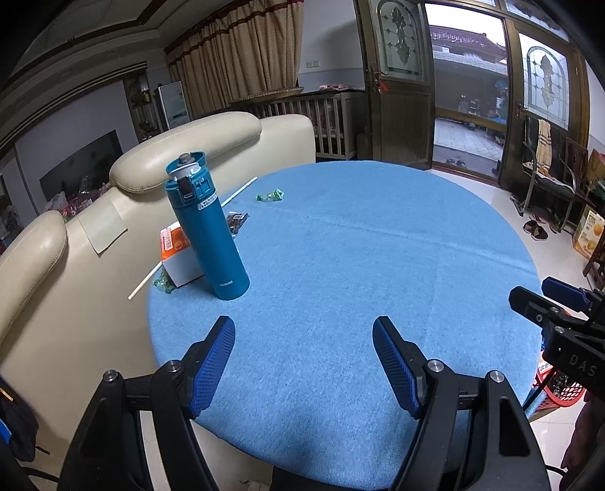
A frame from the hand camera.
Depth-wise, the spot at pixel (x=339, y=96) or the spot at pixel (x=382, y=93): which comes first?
The spot at pixel (x=382, y=93).
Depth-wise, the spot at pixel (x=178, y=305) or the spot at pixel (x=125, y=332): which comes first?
The spot at pixel (x=178, y=305).
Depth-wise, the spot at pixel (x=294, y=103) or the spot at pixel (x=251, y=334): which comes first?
The spot at pixel (x=251, y=334).
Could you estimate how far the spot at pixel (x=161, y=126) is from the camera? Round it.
Approximately 3.2 m.
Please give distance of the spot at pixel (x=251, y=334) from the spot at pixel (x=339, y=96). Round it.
Approximately 2.1 m.
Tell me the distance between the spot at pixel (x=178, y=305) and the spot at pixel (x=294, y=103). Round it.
Approximately 2.3 m.
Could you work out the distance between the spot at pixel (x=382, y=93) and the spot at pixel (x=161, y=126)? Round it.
Approximately 3.9 m.
